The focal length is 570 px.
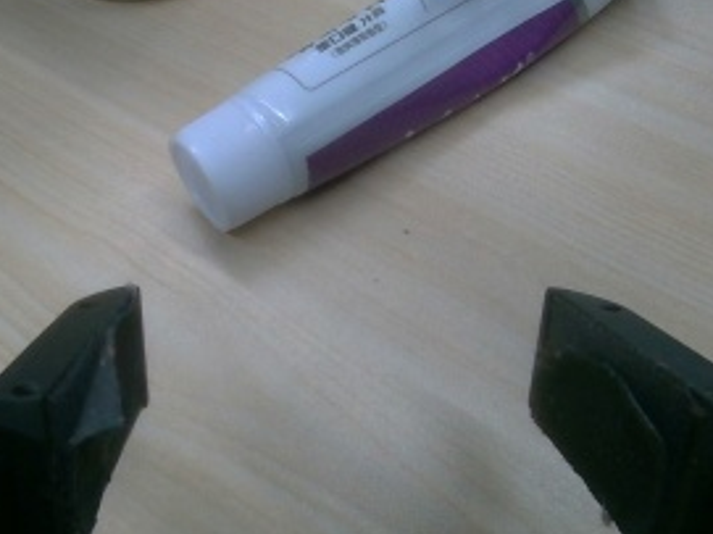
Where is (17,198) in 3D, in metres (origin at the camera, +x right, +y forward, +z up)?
(-0.097, 0.152, 0.020)

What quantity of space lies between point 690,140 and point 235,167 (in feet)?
0.43

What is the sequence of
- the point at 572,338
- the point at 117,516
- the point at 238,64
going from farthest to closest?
the point at 238,64
the point at 117,516
the point at 572,338

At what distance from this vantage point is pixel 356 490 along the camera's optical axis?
0.12 meters

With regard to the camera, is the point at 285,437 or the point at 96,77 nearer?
the point at 285,437

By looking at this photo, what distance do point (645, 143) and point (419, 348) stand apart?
0.09 m

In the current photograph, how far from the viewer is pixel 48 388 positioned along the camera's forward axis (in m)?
0.06

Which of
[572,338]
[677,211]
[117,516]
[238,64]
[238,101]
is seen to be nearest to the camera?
[572,338]

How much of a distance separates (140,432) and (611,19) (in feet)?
0.63

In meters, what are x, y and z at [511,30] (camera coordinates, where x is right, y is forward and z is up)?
(0.042, 0.167, 0.066)

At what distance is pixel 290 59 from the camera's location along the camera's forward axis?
0.14 meters

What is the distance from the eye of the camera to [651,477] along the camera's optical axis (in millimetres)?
76

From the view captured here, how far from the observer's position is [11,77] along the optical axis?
176 mm

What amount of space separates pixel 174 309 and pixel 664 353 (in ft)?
0.34

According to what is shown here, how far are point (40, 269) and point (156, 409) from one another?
5.2 cm

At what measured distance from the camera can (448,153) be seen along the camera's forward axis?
0.551 feet

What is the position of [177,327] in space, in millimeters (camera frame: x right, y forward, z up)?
(-44, 136, -15)

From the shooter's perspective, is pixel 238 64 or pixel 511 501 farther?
pixel 238 64

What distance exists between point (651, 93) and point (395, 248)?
9.6cm

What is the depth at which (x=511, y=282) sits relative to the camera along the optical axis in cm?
14.8

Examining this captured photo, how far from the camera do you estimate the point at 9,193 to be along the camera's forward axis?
0.502 ft

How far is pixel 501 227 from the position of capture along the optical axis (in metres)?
0.16

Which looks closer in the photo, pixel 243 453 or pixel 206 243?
pixel 243 453
